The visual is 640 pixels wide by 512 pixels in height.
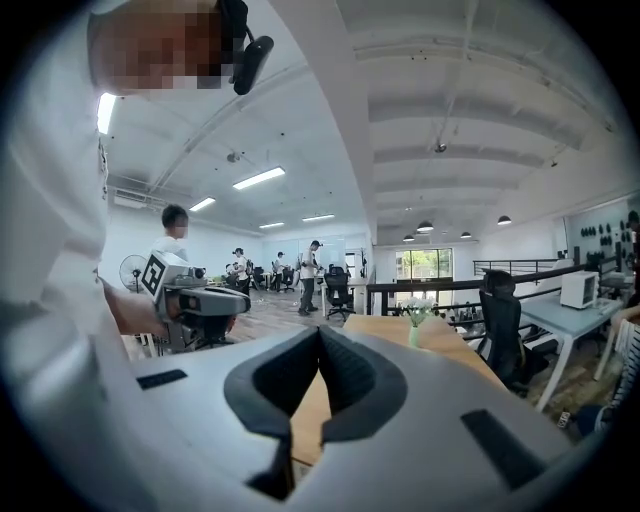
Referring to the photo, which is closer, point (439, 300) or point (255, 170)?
point (255, 170)

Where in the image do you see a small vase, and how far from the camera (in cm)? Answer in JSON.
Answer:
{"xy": [414, 329], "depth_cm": 66.8}

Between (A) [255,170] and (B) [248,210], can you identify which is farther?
(B) [248,210]

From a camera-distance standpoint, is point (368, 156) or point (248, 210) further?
point (248, 210)

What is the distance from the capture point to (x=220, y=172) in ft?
10.67

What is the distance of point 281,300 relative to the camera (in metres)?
4.78

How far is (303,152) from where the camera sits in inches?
114.70

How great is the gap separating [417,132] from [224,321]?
375.1cm

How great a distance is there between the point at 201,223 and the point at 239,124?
4.15 meters

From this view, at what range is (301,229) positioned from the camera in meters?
5.98

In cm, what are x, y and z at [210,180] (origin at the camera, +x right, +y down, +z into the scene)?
(-307.1, -208.5, 348.8)

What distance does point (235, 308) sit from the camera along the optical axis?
0.19 meters

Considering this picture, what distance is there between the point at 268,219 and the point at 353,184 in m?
3.82

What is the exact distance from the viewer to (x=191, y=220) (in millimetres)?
4371

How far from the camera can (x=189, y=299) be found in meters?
0.18

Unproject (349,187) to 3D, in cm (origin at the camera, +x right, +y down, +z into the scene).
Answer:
(96.1, -210.0, 448.3)

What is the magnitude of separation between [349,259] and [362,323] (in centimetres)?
462.7

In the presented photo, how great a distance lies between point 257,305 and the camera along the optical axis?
412.2cm
